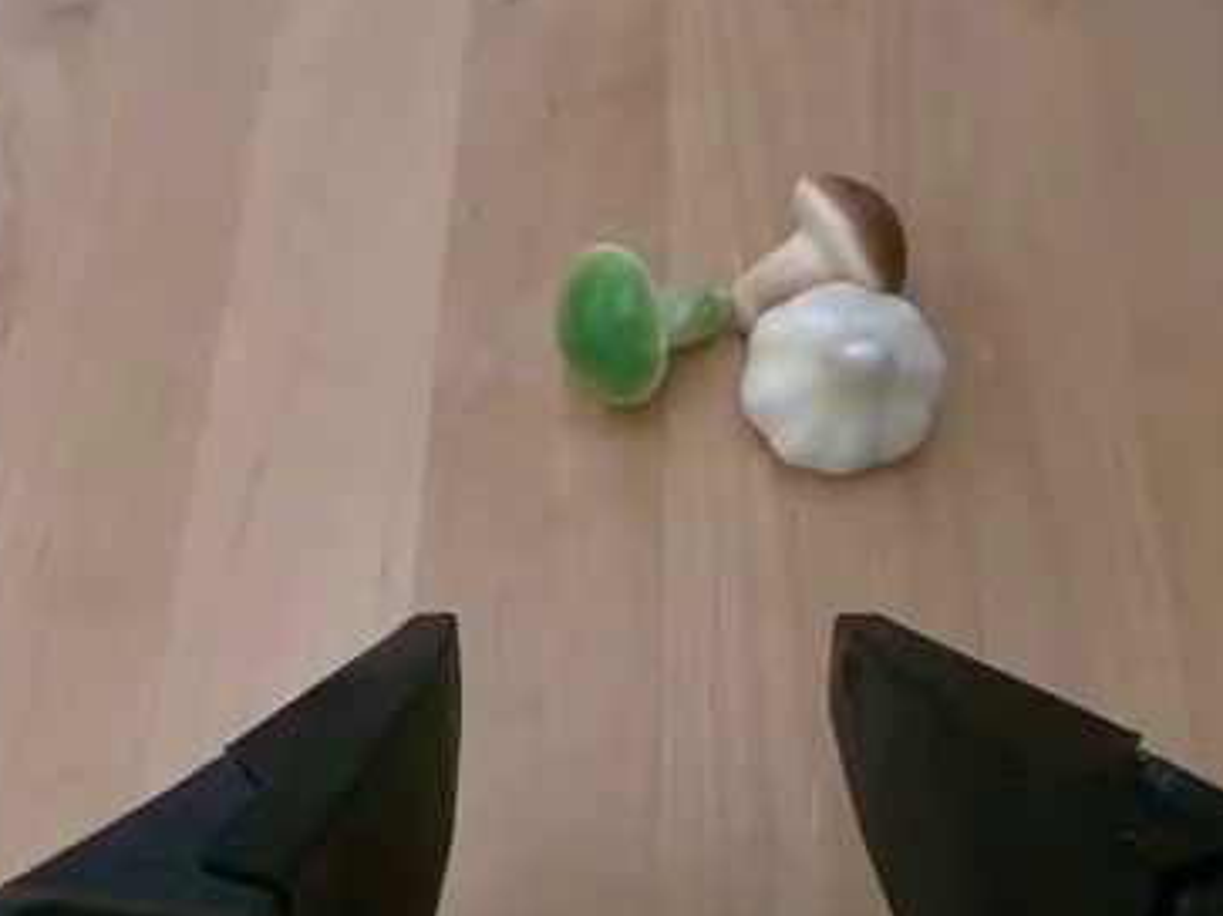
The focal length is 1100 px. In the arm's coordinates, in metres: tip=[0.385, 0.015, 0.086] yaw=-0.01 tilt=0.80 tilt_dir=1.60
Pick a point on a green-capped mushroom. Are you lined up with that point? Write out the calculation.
Green-capped mushroom: at (628, 318)
Where the gripper would land if it went straight down: (631, 826)
Gap right in the picture ≈ 0.001 m
Gap up in the picture ≈ 0.087 m
Picture right, in the arm's axes = (cos(yaw), sin(yaw)) = (cos(-0.01), sin(-0.01)) = (1.000, -0.010)
Picture up, in the arm's axes = (-sin(yaw), cos(yaw)) = (0.010, 1.000)
Move = gap right × picture right + gap up × picture up = 0.001 × (1.000, -0.010) + 0.087 × (0.010, 1.000) = (0.002, 0.087) m
New position = tip + move = (0.385, 0.015) + (0.002, 0.087) = (0.387, 0.102) m
Distance to move = √(0.002² + 0.087²) = 0.087 m
Lined up (within 0.02 m)? 0.087 ≥ 0.02, so no
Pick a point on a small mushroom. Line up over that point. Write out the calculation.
Small mushroom: at (854, 244)
Where the gripper would land if it went straight down: (631, 826)
Gap right in the picture ≈ 0.044 m
Gap up in the picture ≈ 0.100 m
Picture right, in the arm's axes = (cos(yaw), sin(yaw)) = (cos(-0.01), sin(-0.01)) = (1.000, -0.010)
Picture up, in the arm's axes = (-sin(yaw), cos(yaw)) = (0.010, 1.000)
Move = gap right × picture right + gap up × picture up = 0.044 × (1.000, -0.010) + 0.100 × (0.010, 1.000) = (0.045, 0.100) m
New position = tip + move = (0.385, 0.015) + (0.045, 0.100) = (0.430, 0.115) m
Distance to move = √(0.045² + 0.100²) = 0.110 m
Lined up before moving (within 0.02 m)? 0.110 ≥ 0.02, so no
